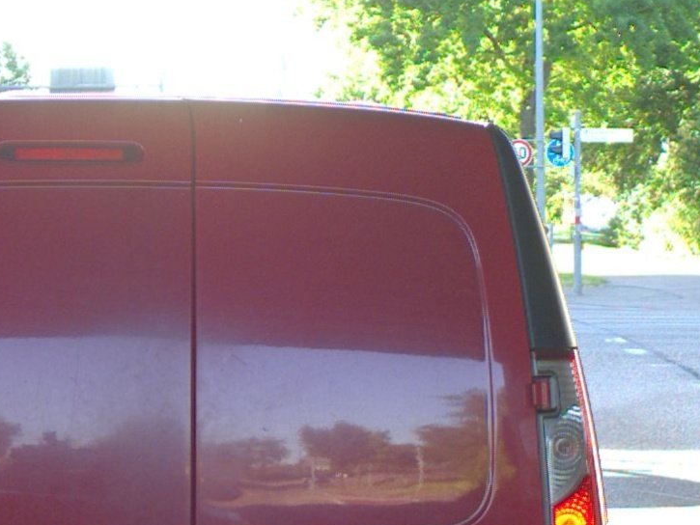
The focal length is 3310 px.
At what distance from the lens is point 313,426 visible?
5127 millimetres

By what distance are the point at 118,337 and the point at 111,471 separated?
21cm

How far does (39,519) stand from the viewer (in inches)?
199

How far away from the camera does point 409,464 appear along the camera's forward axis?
5.14 meters

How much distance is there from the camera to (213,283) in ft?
16.8

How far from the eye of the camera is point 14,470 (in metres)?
5.08

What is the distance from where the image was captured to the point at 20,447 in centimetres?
510

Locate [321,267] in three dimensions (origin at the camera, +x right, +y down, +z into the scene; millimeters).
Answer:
(-45, 8, 5163)

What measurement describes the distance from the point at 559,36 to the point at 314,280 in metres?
69.3

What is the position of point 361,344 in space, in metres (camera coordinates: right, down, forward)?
(0.02, 0.13, 5.14)

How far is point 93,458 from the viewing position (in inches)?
199

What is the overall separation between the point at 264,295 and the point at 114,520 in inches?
16.4

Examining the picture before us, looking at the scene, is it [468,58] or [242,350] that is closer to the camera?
[242,350]

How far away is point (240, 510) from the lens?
16.6ft

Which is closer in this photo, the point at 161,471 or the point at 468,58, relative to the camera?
the point at 161,471

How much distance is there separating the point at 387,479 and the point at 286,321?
290 millimetres

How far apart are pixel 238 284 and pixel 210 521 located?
0.37 metres

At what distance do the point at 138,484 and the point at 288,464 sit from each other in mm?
235

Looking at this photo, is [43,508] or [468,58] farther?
[468,58]

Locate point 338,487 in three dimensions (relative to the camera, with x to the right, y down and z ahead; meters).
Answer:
(-0.02, 0.35, 5.12)

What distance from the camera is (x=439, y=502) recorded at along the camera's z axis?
16.9 ft
